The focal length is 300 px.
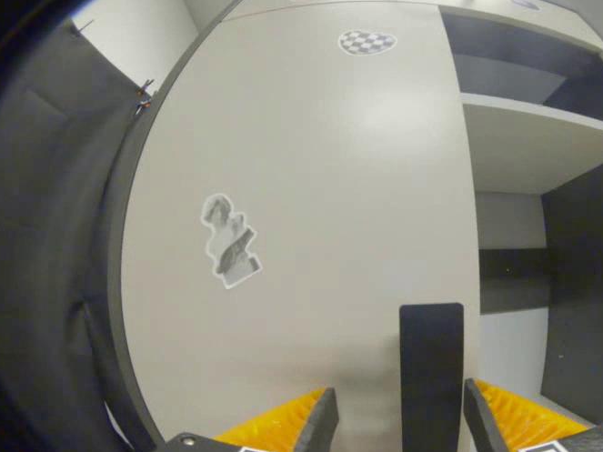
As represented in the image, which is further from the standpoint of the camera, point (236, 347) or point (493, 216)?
point (493, 216)

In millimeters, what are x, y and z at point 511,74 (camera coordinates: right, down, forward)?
(280, -270, 291)

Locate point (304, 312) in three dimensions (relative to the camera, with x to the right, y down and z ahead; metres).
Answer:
(0.000, 0.053, 0.155)

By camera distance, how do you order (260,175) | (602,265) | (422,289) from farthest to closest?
(602,265) → (260,175) → (422,289)

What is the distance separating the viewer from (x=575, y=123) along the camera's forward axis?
0.565 ft

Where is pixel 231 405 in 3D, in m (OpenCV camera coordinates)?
(-0.058, 0.128, 0.155)

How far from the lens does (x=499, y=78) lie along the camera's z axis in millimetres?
313

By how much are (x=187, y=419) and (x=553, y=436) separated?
0.225 metres

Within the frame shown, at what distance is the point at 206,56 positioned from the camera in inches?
9.17

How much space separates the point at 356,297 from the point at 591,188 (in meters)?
0.388

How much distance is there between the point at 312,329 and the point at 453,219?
0.347ft

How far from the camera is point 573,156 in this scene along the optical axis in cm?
23.1

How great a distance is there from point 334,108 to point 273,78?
6.5 cm

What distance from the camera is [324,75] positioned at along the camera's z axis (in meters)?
0.190

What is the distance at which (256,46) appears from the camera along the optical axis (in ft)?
0.719

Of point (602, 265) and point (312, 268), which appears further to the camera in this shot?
point (602, 265)

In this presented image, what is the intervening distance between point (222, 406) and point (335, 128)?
0.218m

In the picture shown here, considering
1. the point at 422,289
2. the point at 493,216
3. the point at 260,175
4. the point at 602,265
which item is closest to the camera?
the point at 422,289

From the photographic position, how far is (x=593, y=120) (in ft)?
0.541

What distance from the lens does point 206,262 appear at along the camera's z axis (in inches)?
6.91

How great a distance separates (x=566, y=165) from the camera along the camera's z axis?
10.23 inches

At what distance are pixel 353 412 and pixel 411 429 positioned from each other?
4.4 centimetres

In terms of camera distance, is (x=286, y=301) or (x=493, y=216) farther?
(x=493, y=216)
